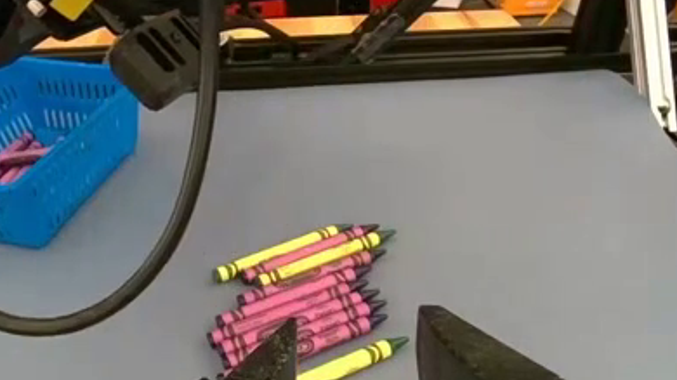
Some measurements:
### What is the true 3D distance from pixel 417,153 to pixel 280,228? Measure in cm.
Best guess: 12.9 cm.

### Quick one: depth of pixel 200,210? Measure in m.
I'd say 0.358 m.

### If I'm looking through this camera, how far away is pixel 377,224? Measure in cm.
About 34.6 cm from the camera.

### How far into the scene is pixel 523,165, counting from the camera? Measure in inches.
Its depth is about 16.3 in.

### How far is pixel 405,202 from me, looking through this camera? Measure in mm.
Close to 373 mm.

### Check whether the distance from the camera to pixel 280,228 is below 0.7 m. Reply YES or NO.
YES

